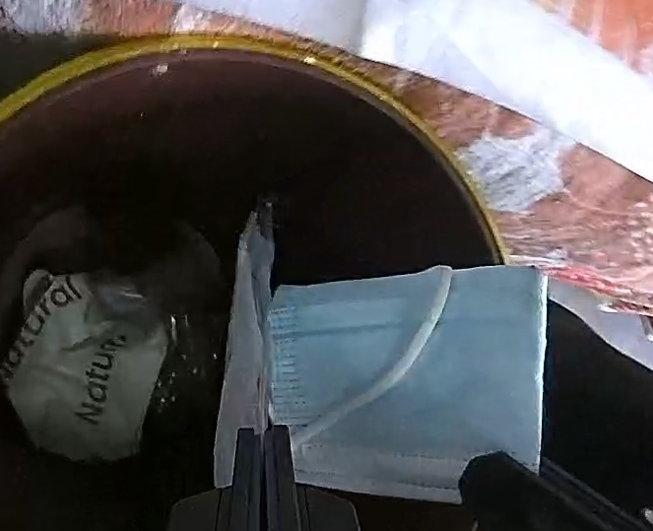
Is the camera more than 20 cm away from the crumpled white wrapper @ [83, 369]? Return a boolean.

True

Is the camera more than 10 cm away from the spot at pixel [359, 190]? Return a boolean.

True

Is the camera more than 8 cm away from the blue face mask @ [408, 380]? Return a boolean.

True

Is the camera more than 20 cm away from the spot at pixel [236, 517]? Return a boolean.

False

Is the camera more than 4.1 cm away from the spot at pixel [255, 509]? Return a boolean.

True

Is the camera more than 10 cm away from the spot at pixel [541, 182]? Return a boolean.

True

